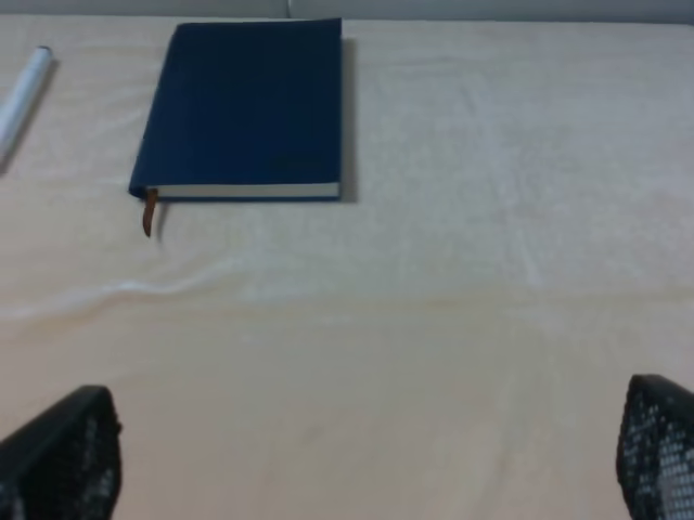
(1) How far from the tips of my gripper is the notebook at (244, 125)?
Solution: 43.4 cm.
